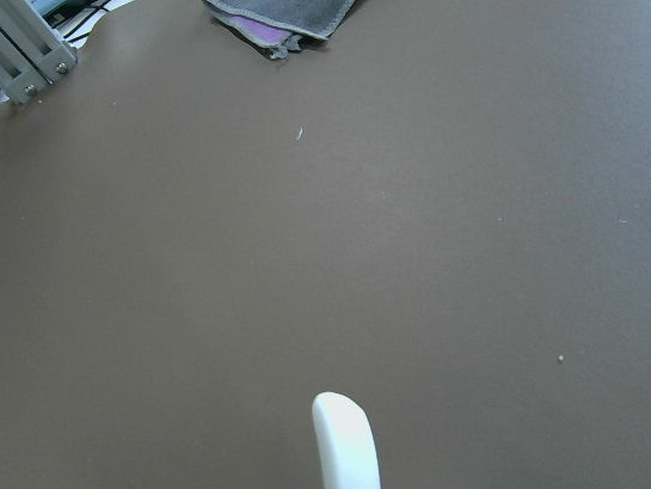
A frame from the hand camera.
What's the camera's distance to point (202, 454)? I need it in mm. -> 275 mm
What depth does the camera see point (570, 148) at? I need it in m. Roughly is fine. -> 0.30 m
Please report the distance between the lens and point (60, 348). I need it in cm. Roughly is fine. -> 34 cm
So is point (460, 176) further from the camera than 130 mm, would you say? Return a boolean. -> True
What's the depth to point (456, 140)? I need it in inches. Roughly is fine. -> 13 in
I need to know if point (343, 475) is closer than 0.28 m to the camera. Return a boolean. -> True
